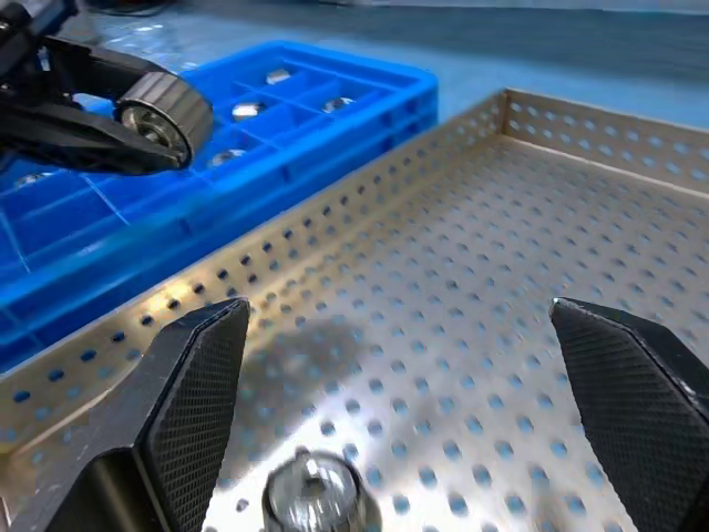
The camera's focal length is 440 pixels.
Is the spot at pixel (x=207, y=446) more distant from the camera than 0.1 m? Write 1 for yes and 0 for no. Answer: 0
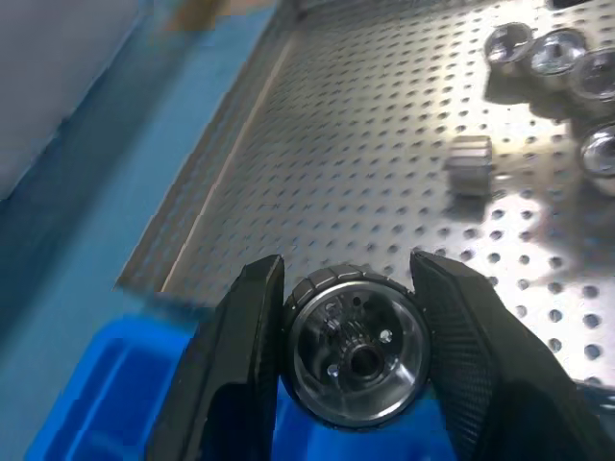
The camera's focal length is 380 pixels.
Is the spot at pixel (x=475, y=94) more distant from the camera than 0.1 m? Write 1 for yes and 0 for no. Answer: 1
